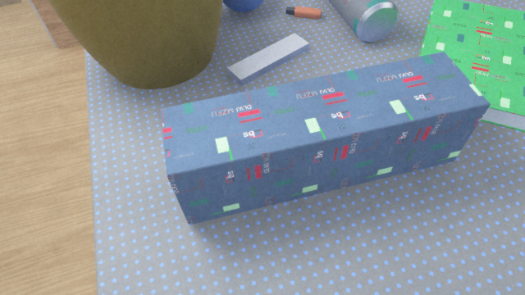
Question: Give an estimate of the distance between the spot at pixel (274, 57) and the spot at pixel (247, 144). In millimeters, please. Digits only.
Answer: 193

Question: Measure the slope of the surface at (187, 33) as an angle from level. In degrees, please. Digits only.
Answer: 81

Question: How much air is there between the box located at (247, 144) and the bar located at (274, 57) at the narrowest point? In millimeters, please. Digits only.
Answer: 88

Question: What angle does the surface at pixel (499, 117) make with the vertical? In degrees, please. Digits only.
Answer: 0

